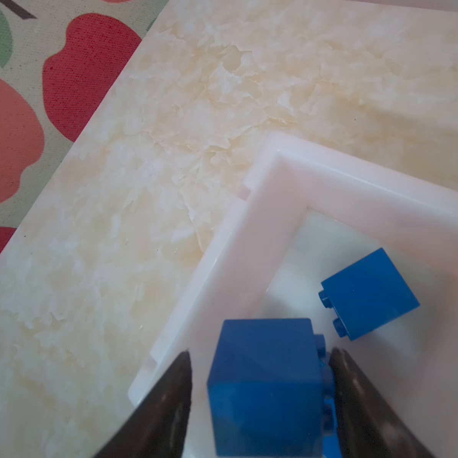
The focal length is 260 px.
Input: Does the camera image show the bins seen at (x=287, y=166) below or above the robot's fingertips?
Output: above
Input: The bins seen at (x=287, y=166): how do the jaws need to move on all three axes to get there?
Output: 1.6 cm to the right; 4.9 cm up; 7.3 cm forward
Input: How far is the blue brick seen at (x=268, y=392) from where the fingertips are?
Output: 1.8 cm
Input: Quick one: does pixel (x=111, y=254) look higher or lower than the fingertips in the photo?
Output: higher
